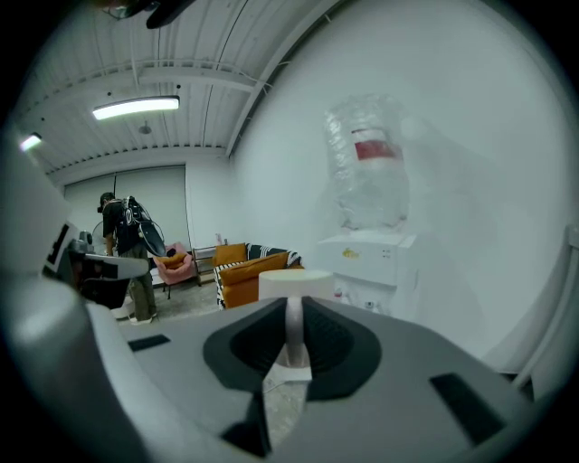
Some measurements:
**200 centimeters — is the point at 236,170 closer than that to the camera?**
no

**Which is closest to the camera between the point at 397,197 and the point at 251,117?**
point at 397,197

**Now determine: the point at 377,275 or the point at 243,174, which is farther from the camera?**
point at 243,174

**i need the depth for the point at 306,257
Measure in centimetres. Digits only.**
116.6

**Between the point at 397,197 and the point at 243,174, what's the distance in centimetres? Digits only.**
247.3

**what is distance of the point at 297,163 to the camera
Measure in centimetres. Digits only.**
111.0

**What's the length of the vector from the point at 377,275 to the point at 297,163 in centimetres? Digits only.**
107.8

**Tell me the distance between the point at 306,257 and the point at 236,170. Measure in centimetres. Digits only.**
254.8

